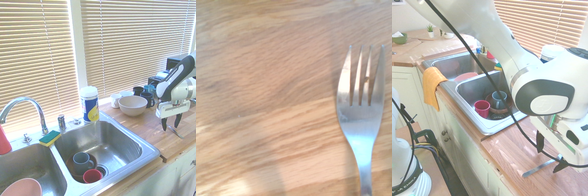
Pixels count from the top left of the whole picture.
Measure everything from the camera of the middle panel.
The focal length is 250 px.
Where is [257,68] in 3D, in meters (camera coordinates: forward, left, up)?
(0.152, 0.022, 0.018)

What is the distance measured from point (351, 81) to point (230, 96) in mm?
75

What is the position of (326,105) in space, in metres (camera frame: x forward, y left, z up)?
(0.153, -0.020, -0.004)

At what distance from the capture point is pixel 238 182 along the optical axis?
15.1cm

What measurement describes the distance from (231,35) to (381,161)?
0.120 m

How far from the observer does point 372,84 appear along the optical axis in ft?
0.502

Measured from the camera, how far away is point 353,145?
15.1 cm

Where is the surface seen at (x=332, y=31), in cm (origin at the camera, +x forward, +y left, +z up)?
(15.3, -2.4, 4.1)

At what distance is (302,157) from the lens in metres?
0.152

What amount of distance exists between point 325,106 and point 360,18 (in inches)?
2.31

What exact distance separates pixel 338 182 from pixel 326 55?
0.078 m

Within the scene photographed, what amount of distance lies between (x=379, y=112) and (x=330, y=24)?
0.062m

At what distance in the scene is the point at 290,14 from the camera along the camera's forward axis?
0.501 ft

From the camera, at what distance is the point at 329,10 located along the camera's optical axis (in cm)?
15.3

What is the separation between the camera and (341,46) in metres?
0.153

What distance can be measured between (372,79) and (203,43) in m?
0.106

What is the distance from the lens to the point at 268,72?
0.152 meters

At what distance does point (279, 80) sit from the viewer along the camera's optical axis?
0.500 ft
